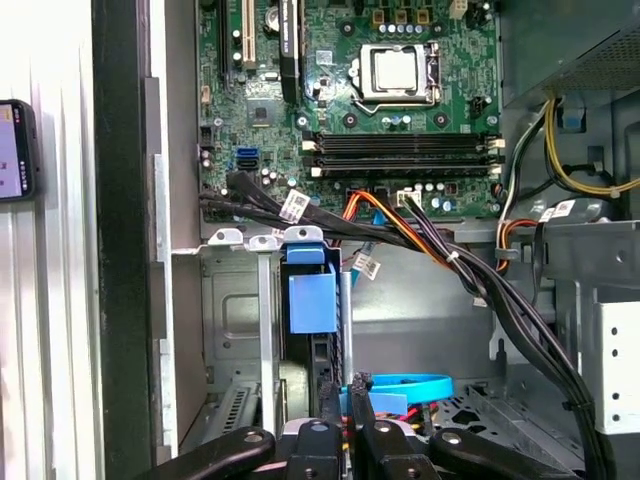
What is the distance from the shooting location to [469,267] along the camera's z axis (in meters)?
0.270

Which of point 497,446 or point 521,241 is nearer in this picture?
point 497,446

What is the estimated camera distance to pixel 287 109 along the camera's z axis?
0.315 m

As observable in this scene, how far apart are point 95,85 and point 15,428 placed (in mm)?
316

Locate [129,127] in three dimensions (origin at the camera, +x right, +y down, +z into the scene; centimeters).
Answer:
(-7.4, -4.6, 15.4)

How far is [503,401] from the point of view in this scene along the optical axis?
0.322 metres

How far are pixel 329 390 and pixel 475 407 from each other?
0.657 ft

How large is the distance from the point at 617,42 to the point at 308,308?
0.777 ft

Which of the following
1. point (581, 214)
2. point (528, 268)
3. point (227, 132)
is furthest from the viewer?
point (227, 132)

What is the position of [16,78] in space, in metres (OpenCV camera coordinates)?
(-0.245, -0.136, 0.318)

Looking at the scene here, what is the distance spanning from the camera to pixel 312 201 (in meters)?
0.313

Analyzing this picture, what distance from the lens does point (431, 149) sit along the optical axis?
31.2cm

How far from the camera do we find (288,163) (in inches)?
12.39

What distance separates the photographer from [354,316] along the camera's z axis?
1.107 feet

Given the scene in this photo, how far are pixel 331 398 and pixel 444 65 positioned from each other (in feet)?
0.937

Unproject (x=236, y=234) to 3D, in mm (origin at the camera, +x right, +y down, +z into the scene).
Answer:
(-36, -5, 174)

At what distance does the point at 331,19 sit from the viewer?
1.046 ft

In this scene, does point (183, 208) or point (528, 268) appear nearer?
point (183, 208)

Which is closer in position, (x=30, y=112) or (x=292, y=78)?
(x=292, y=78)

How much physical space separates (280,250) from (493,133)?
23.1 cm

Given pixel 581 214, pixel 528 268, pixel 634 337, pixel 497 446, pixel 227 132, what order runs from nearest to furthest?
pixel 497 446
pixel 634 337
pixel 581 214
pixel 528 268
pixel 227 132

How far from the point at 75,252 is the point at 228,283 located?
12.8 centimetres

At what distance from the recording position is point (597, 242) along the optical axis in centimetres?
22.3
